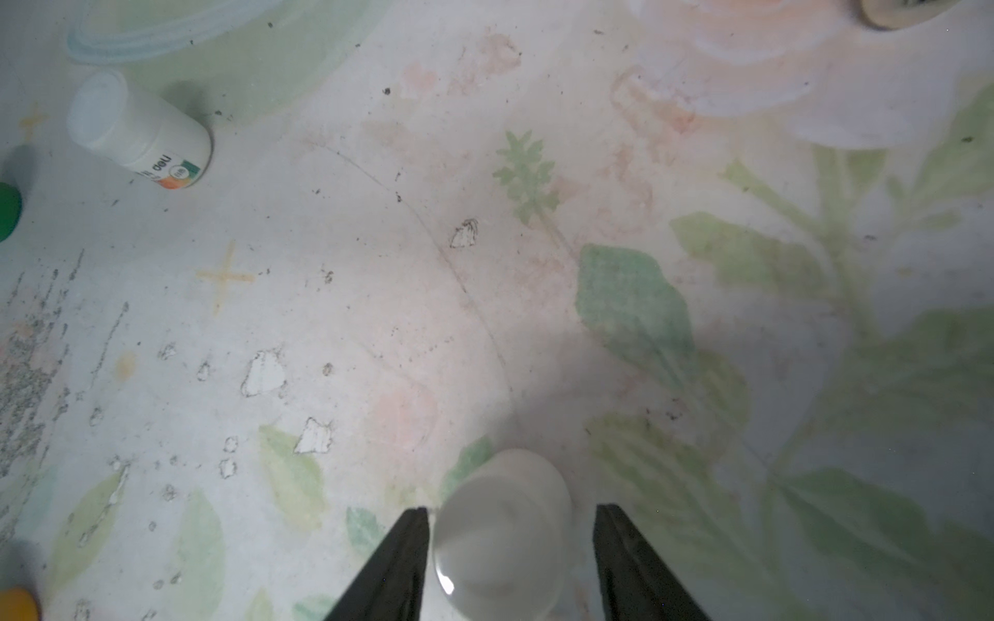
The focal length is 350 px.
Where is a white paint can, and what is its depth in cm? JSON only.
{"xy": [122, 121], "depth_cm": 14.2}
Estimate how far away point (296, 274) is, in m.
0.147
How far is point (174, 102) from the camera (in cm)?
18.1
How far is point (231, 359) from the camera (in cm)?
14.7
